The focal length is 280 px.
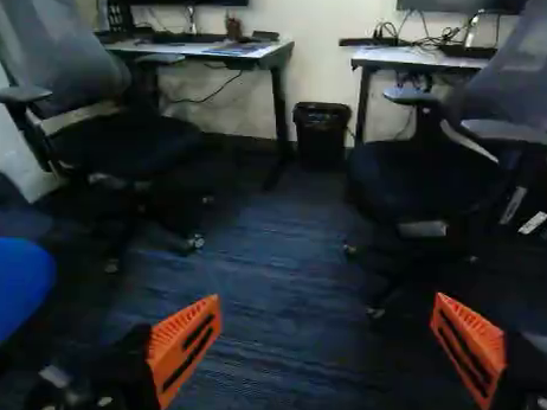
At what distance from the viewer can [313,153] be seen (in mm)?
2063

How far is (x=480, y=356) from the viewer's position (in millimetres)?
108

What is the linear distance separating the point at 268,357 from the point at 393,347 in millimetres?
462

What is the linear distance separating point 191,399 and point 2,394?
24.38 inches

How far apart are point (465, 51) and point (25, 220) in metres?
2.447

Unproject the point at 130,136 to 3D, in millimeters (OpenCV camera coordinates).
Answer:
(-567, -268, 1293)

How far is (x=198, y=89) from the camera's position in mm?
2358

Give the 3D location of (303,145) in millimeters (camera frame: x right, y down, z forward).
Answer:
(219, -417, 2046)

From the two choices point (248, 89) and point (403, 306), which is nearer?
point (403, 306)

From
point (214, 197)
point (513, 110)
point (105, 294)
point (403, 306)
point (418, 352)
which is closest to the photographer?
point (513, 110)

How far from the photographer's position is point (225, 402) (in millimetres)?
870

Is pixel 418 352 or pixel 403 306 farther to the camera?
pixel 403 306

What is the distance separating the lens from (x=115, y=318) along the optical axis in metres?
1.184

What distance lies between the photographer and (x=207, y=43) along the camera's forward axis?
179.9cm

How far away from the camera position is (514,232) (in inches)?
52.77

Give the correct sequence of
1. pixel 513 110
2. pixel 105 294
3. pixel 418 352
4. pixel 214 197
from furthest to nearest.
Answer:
pixel 214 197, pixel 105 294, pixel 418 352, pixel 513 110

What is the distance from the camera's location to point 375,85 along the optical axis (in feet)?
5.965

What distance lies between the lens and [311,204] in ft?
5.692

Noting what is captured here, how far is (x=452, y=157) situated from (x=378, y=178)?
1.040 ft

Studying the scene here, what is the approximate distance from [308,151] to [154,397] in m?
2.022

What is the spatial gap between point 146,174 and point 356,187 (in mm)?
766

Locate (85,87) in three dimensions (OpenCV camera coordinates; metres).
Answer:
(-0.721, -0.452, 1.287)

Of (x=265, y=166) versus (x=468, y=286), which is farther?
(x=265, y=166)
